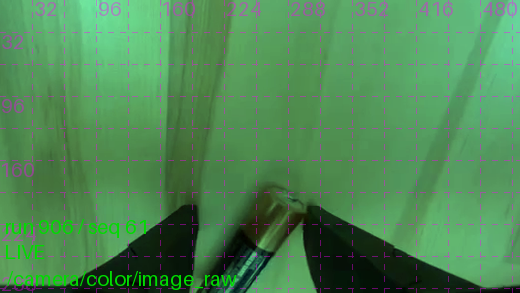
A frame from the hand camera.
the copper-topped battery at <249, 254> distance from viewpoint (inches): 4.1
